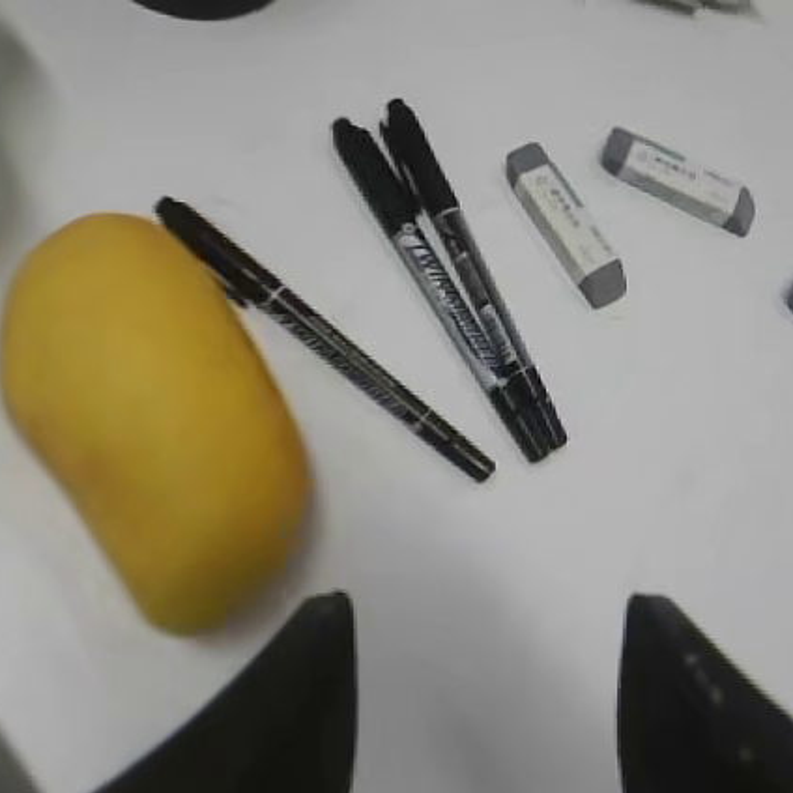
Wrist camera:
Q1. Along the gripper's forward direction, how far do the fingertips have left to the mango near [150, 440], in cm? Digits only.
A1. 10.9

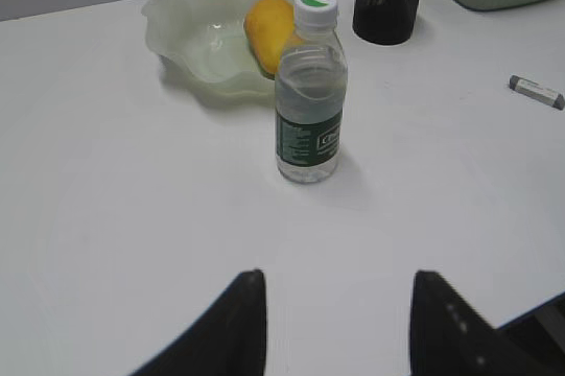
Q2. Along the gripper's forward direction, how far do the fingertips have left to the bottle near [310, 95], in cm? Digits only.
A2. 28.7

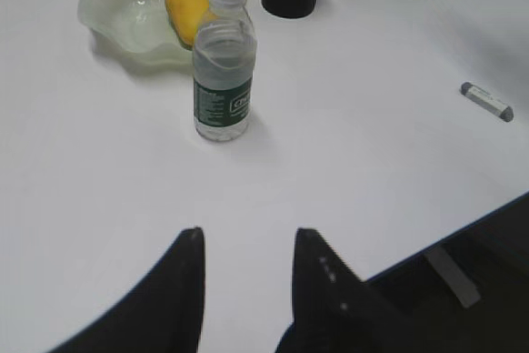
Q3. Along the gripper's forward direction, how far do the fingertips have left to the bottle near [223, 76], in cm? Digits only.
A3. 28.7

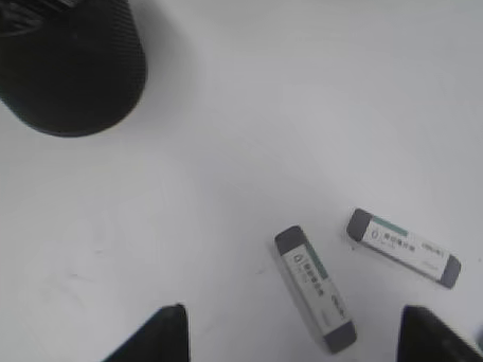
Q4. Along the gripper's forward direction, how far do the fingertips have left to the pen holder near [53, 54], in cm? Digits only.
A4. 11.8

